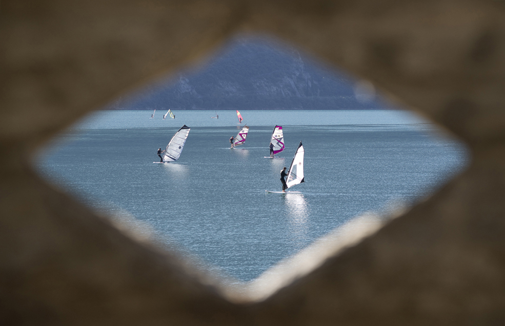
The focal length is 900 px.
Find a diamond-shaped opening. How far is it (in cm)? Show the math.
Location: (240, 175)
Edge pixels: (40, 166), (464, 148)
Size in pixels = sqrt((464 - 40)**2 + (166 - 148)**2) = 424 px
Actual size ~ 11.8 cm
Depth = focal length * actual size / size in pixels = 900 * 11.8 / 424 = 25.0 cm
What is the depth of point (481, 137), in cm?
7.7
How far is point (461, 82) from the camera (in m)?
0.077
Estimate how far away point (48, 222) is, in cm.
7.7
